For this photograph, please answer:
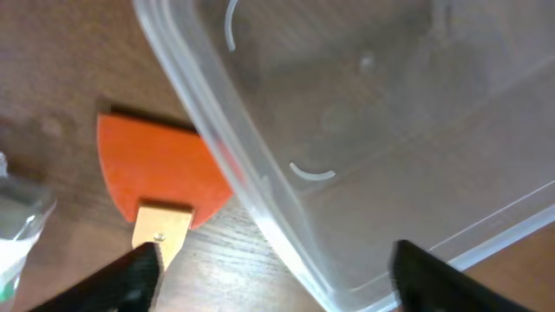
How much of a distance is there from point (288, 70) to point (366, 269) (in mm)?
227

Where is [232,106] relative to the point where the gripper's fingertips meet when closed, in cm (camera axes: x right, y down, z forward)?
(-2.9, -6.7, 8.8)

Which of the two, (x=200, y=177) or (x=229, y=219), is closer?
(x=200, y=177)

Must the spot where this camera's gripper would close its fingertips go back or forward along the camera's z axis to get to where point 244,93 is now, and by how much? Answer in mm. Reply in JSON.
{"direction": "forward", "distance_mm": 86}

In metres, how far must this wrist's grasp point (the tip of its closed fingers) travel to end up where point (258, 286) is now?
0.194

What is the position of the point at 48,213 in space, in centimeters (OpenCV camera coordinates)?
(-13.8, 3.4, 16.7)

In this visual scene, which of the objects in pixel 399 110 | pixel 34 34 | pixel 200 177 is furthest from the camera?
pixel 399 110

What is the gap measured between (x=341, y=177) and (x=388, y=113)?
63mm

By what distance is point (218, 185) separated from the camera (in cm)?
19.9

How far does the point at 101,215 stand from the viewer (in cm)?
19.3

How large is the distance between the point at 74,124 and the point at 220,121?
0.085 metres

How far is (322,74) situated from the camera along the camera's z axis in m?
0.189

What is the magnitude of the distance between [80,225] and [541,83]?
1.267 feet

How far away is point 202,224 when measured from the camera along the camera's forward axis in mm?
218

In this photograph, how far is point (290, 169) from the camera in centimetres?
21.6

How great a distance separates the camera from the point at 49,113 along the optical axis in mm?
158

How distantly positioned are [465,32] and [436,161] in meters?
0.107

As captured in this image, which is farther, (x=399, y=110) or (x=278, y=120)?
(x=399, y=110)

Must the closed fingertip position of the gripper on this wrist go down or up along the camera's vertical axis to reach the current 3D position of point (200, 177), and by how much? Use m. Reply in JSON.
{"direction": "up", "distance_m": 0.020}

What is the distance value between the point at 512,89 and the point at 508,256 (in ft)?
0.811

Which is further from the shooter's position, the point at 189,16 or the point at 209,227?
the point at 209,227

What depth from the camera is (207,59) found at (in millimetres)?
167

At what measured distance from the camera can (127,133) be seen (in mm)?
167

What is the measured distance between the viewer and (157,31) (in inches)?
6.05

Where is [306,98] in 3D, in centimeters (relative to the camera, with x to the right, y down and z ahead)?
(1.9, -4.0, 19.3)

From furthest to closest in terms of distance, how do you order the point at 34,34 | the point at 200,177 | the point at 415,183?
the point at 415,183
the point at 200,177
the point at 34,34

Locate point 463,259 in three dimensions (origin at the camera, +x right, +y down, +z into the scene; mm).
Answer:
(224, 124, 337)
